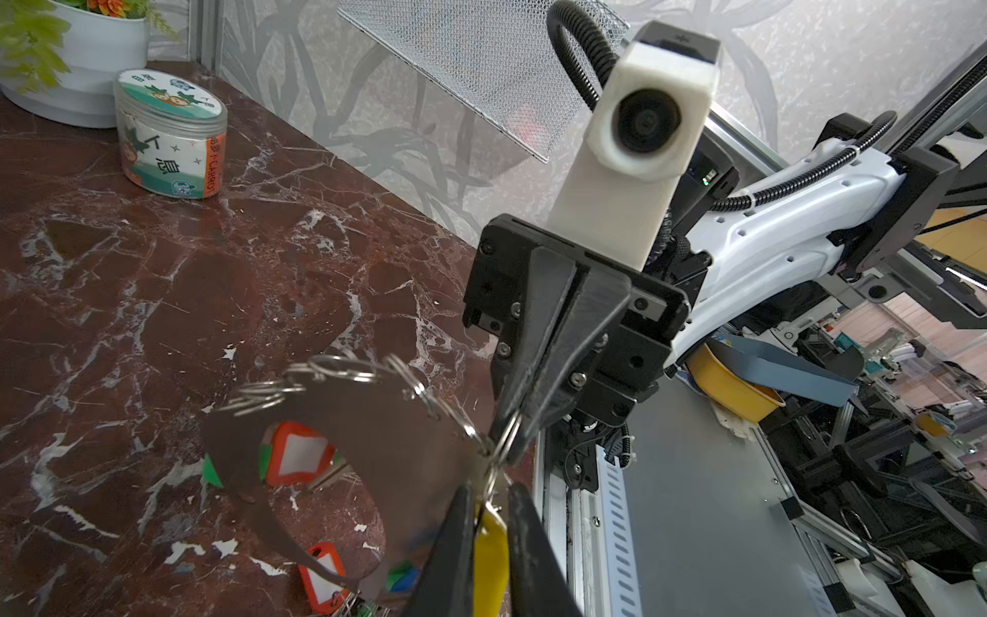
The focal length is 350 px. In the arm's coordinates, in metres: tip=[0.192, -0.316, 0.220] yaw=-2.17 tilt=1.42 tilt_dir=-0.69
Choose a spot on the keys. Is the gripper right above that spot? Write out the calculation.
Keys: pixel (491, 543)
Spot straight below the gripper: (488, 507)
Gap right in the picture ~ 0.002 m
Gap up in the picture ~ -0.007 m
Picture right, in the arm's axes = (cos(yaw), sin(yaw)) = (cos(-2.17), sin(-2.17)) = (-0.564, -0.826)
Picture up, in the arm's axes = (-sin(yaw), cos(yaw)) = (0.826, -0.564)
Move = gap right * picture right + gap up * picture up = 0.002 * (-0.564, -0.826) + (-0.007) * (0.826, -0.564) = (-0.007, 0.002) m
New position = tip + move = (0.192, -0.316) + (-0.007, 0.002) = (0.185, -0.314) m
Distance to move = sqrt((-0.007)**2 + 0.002**2) = 0.007 m
Lined up (within 0.02 m)? 0.007 < 0.02, so yes
